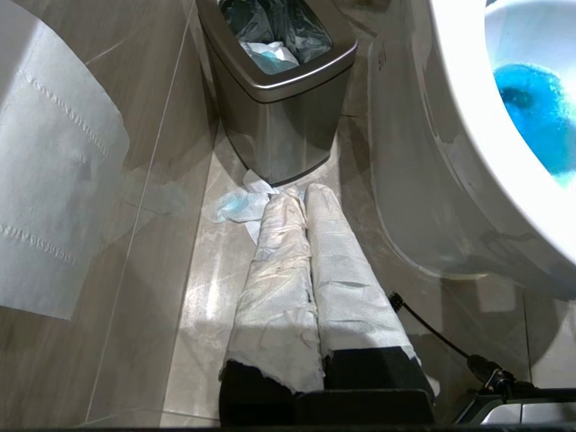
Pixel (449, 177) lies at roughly 39 centimeters from the camera.
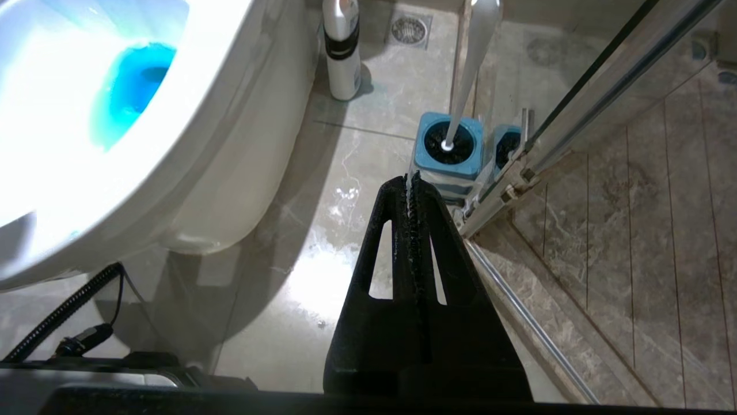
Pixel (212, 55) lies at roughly 35 centimeters from the camera.
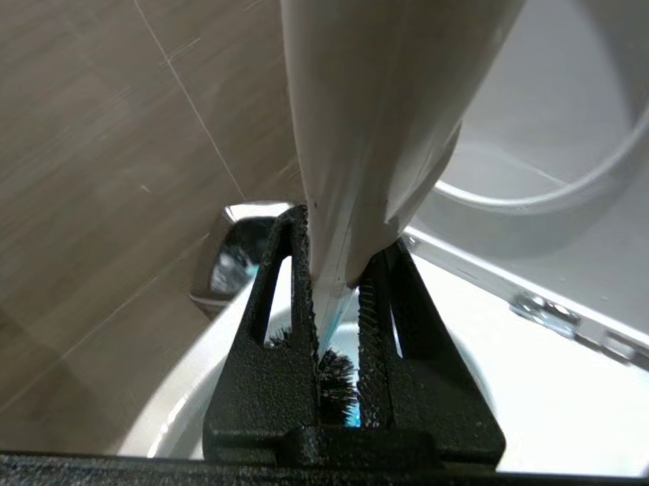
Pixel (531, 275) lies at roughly 38 centimeters from the camera.
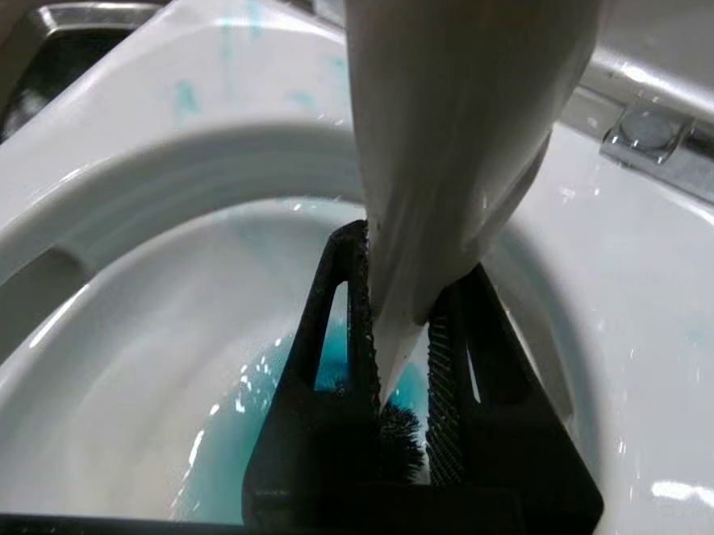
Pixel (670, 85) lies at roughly 21 centimeters from the camera.
